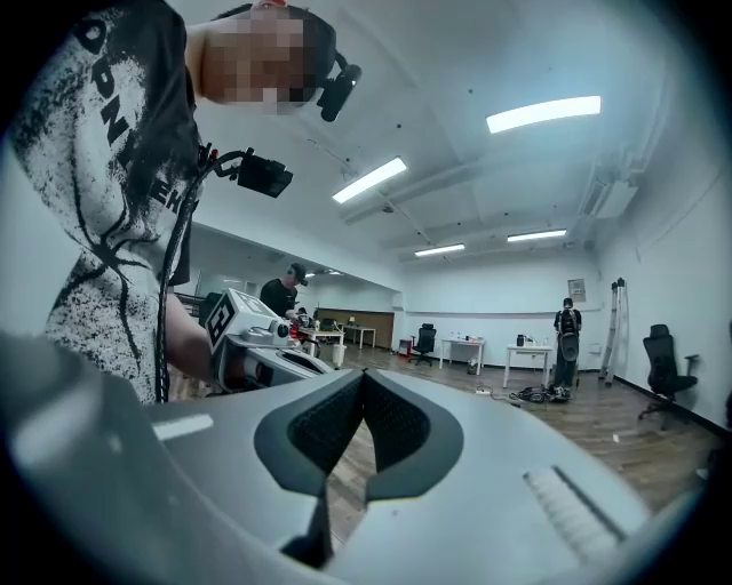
pixel (x=434, y=369) camera range:
4.0 m
distance from pixel (x=434, y=369) to pixel (x=427, y=173):
4.4 m
proximity winner pixel (x=291, y=149) vs pixel (x=382, y=280):
Pixel (x=291, y=149)
real distance pixel (x=291, y=149) to pixel (x=405, y=152):
2.0 m
depth at pixel (x=427, y=173):
2.7 m
pixel (x=442, y=219) range from camera:
3.9 m
